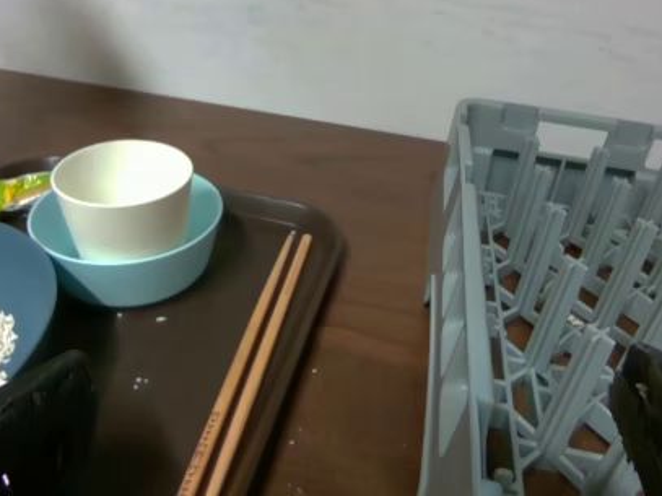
Does the width of the white cup exceed 0.13 m? Answer yes or no.
no
Estimate the true distance between the white cup at x=121, y=181 and the black tray at x=176, y=350.
~0.11 m
Where along the depth axis is the black tray, counting from the camera?
~0.31 m
Please report the distance between the lens and the light-blue bowl at x=126, y=283.
~0.30 m
